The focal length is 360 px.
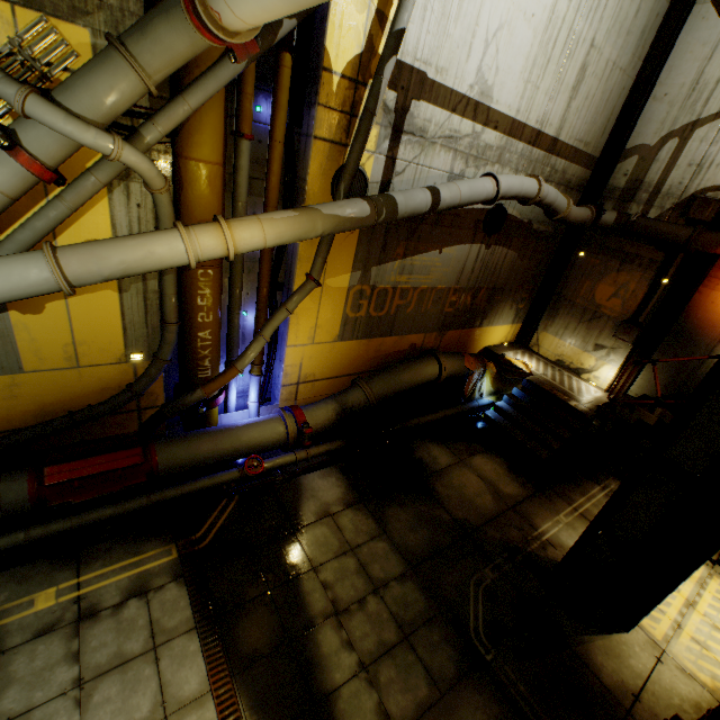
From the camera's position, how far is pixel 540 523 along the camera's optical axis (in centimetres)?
766

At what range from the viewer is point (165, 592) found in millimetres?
5090

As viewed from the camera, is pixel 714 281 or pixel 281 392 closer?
pixel 281 392

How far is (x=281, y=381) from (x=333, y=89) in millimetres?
5705

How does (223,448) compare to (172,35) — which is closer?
(172,35)

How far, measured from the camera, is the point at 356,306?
8477 millimetres

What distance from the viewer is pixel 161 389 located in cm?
686

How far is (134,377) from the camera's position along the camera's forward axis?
646 centimetres

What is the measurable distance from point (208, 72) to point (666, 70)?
1181cm

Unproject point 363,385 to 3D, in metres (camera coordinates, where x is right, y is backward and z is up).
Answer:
(0.09, -8.48, -0.60)

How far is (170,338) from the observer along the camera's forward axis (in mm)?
6188

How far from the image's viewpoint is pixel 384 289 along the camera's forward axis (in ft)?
28.6

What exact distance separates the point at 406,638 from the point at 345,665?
968 mm

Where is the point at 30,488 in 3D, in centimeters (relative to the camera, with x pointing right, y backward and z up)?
(-481, -526, -188)

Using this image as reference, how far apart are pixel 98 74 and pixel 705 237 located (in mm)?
12152

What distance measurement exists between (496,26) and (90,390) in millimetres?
10026

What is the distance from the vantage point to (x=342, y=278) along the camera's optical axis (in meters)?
7.86

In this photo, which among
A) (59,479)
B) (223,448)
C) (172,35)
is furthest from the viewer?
(223,448)

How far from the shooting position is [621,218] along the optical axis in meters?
9.95

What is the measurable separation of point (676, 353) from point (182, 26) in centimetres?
1274

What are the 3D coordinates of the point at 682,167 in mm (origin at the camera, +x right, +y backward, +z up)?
(8457, -9445, 5062)

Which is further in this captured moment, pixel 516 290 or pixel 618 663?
pixel 516 290

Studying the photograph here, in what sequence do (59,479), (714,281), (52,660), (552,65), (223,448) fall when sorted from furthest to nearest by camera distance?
(714,281) → (552,65) → (223,448) → (59,479) → (52,660)
